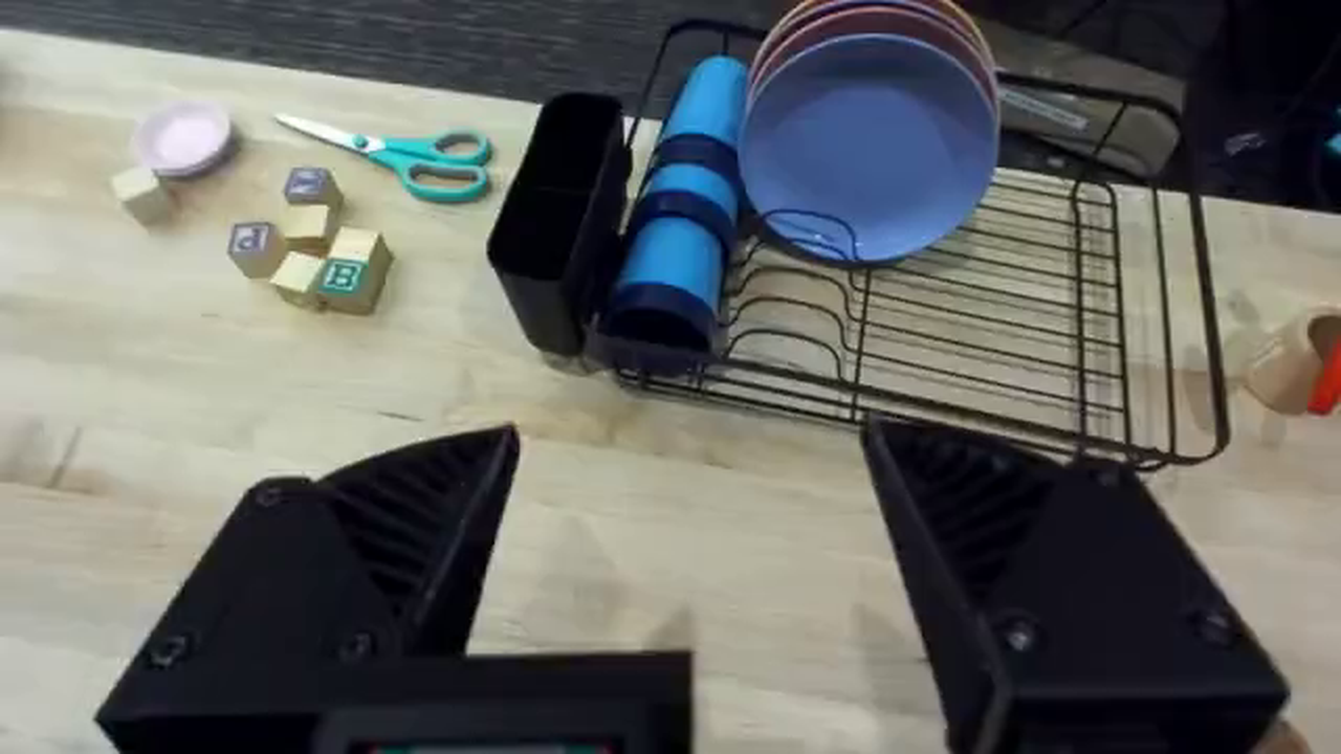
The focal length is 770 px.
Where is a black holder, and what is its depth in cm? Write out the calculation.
Pixel: (550, 220)
Endpoints: (528, 338), (589, 92)
Apparent size = √((589 - 528)² + (338 - 92)²) = 253 px
Real size ≈ 17.3 cm
Distance = focal length × real size / apparent size = 770 × 17.3 / 253 = 52.7 cm
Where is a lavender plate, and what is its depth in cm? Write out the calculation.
Pixel: (870, 137)
Endpoints: (740, 148), (996, 148)
Apparent size = 996 - 740 = 256 px
Real size ≈ 17.3 cm
Distance = focal length × real size / apparent size = 770 × 17.3 / 256 = 52.0 cm
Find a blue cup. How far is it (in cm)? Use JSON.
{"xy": [682, 200], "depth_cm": 52.6}
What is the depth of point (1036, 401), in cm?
56.2
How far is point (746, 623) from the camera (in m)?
0.48
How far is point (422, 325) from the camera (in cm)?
58.0
